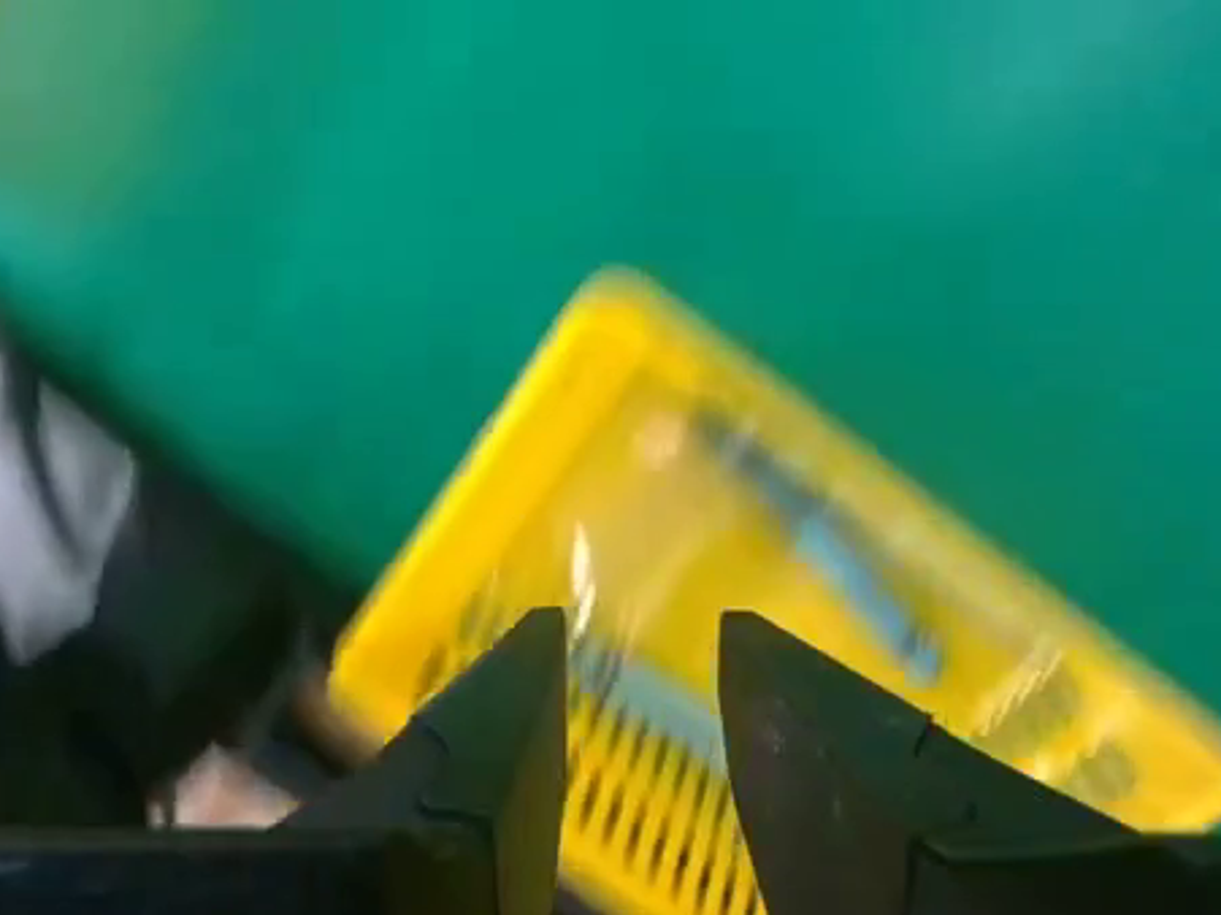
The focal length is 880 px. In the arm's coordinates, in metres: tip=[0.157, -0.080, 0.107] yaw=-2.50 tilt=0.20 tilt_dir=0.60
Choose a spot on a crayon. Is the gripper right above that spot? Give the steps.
Crayon: pixel (829, 553)
Spot straight below the gripper: (700, 421)
Gap right in the picture ≈ 0.034 m
Gap up in the picture ≈ -0.033 m
Picture right, in the arm's axes = (cos(yaw), sin(yaw)) = (cos(-2.50), sin(-2.50)) = (-0.801, -0.598)
Picture up, in the arm's axes = (-sin(yaw), cos(yaw)) = (0.598, -0.801)
Move = gap right · picture right + gap up · picture up = 0.034 · (-0.801, -0.598) + (-0.033) · (0.598, -0.801) = (-0.047, 0.006) m
Goal = tip + move = (0.157, -0.080) + (-0.047, 0.006) = (0.110, -0.074) m
Distance to move = √((-0.047)² + 0.006²) = 0.047 m
Lined up (within 0.02 m)? 0.047 ≥ 0.02, so no
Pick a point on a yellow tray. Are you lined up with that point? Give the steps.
Yellow tray: pixel (775, 572)
Spot straight below the gripper: (700, 421)
Gap right in the picture ≈ 0.021 m
Gap up in the picture ≈ -0.039 m
Picture right, in the arm's axes = (cos(yaw), sin(yaw)) = (cos(-2.50), sin(-2.50)) = (-0.801, -0.598)
Picture up, in the arm's axes = (-sin(yaw), cos(yaw)) = (0.598, -0.801)
Move = gap right · picture right + gap up · picture up = 0.021 · (-0.801, -0.598) + (-0.039) · (0.598, -0.801) = (-0.040, 0.019) m
Goal = tip + move = (0.157, -0.080) + (-0.040, 0.019) = (0.117, -0.061) m
Distance to move = √((-0.040)² + 0.019²) = 0.044 m
Lined up (within 0.02 m)? 0.044 ≥ 0.02, so no
